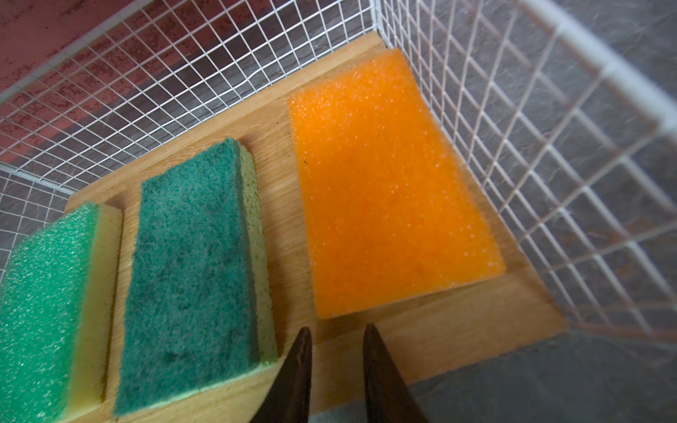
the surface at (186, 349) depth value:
0.098 m
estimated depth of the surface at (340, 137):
0.116 m
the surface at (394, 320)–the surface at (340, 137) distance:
0.081 m
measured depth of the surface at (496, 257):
0.080 m
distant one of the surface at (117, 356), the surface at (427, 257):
The surface at (117, 356)
